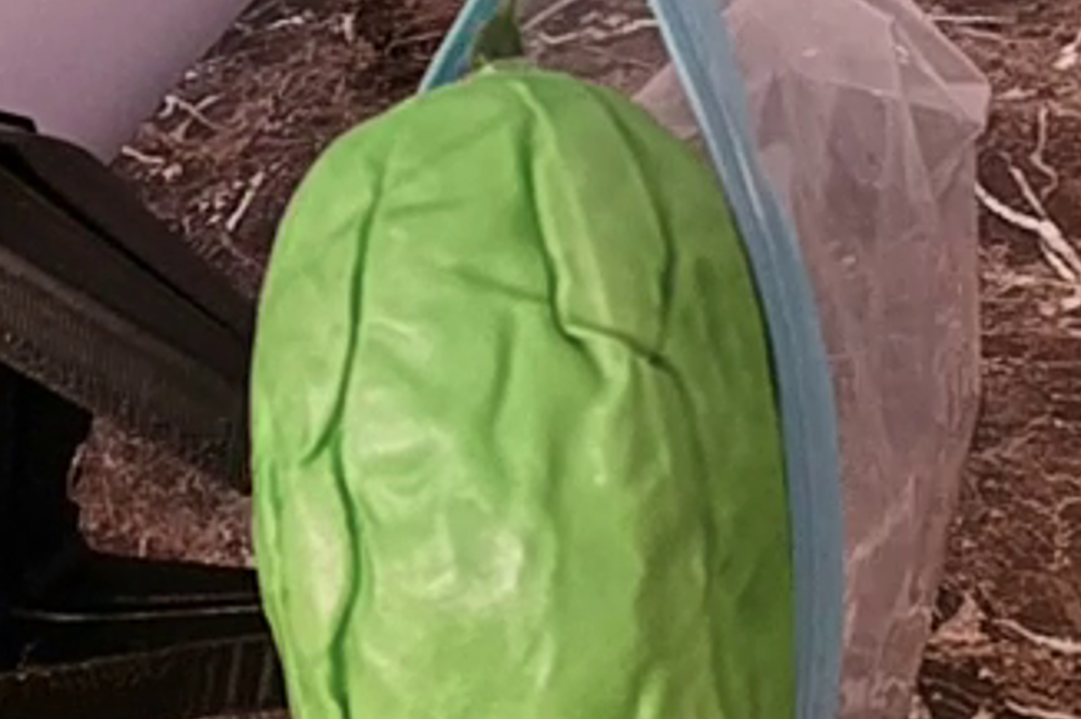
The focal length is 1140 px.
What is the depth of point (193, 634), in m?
0.110
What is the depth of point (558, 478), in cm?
7.0
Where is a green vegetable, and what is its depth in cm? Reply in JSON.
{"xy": [522, 581], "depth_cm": 6.9}
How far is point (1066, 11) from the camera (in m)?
0.448
